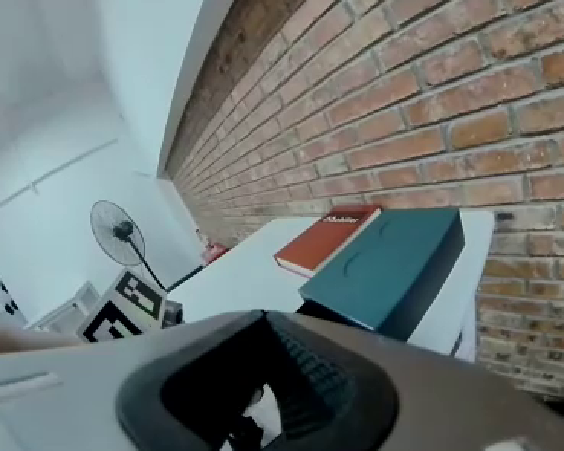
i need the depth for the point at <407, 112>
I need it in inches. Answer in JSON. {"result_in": 15.2}
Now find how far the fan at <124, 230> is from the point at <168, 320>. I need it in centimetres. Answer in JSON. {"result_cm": 254.7}
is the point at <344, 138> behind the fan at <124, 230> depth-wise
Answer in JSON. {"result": false}
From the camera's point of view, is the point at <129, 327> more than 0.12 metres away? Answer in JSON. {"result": true}
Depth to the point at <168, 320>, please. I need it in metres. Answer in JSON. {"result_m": 0.232}
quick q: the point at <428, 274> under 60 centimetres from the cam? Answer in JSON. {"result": true}
